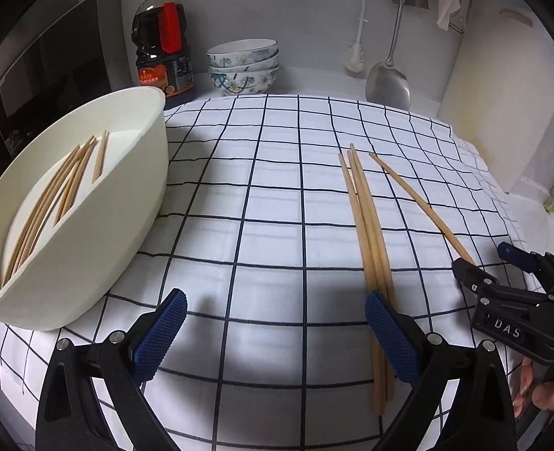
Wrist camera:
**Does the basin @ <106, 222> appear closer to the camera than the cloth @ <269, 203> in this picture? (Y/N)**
Y

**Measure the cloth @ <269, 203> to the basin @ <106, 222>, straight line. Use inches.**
5.0

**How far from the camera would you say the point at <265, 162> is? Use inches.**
8.7

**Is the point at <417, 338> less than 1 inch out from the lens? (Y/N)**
N

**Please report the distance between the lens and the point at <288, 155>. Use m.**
0.229

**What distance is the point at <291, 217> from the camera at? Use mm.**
177

